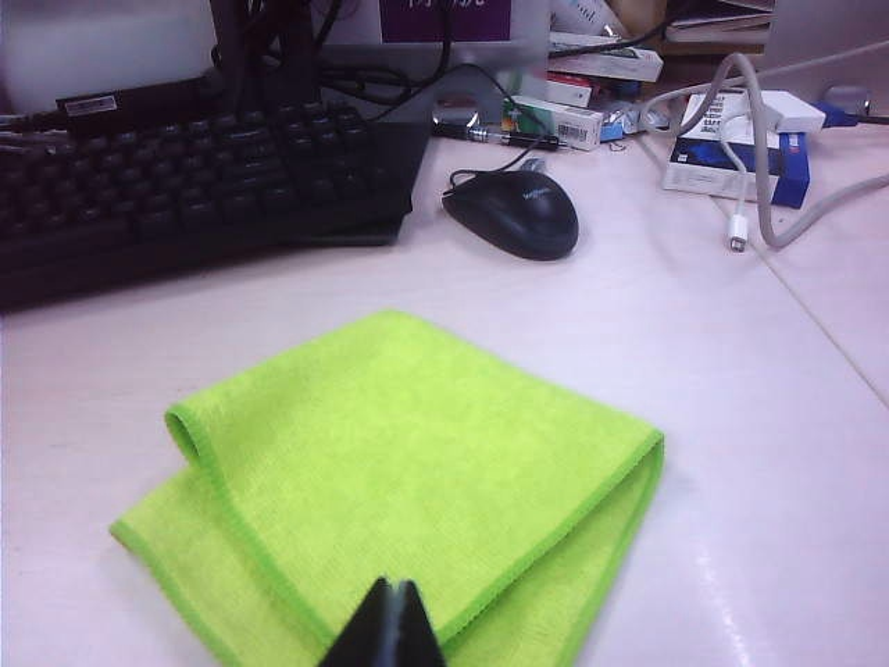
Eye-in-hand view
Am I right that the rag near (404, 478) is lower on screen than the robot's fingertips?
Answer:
no
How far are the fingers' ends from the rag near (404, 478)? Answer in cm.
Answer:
15.2
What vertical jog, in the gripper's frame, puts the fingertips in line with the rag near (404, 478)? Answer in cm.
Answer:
down: 8.9
